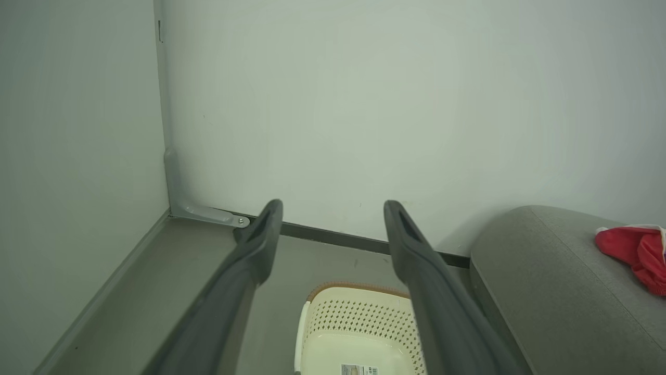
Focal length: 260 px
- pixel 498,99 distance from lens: 0.581 metres.
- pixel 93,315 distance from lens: 0.454 metres.
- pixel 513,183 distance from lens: 0.703 metres.
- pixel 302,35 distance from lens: 0.516 metres.
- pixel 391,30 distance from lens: 0.511 metres.
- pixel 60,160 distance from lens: 0.337 metres.
